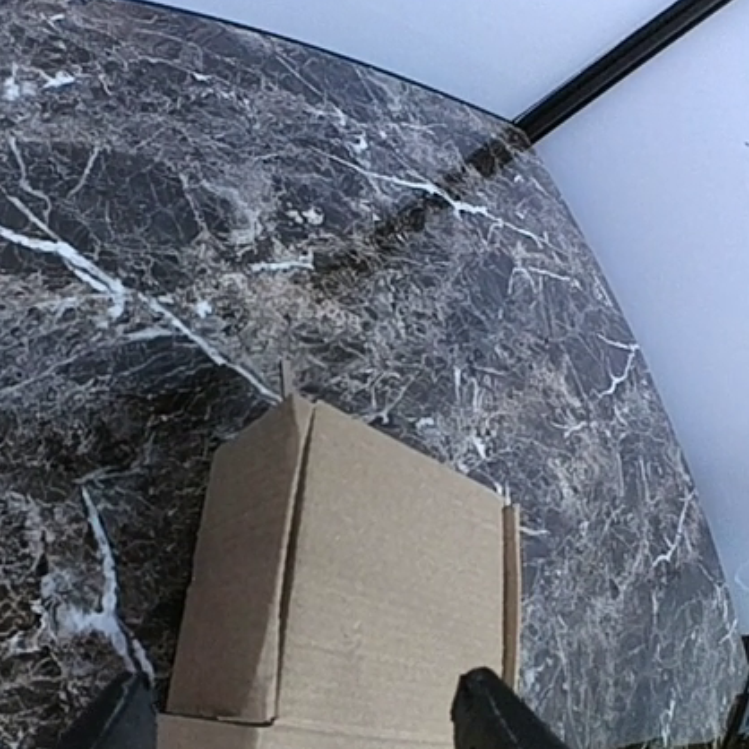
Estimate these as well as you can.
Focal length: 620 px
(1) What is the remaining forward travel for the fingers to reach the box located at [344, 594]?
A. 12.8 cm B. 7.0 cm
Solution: B
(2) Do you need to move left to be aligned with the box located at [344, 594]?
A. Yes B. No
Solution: B
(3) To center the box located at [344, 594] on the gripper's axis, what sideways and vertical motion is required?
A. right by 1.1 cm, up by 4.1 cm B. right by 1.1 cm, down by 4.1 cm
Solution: B
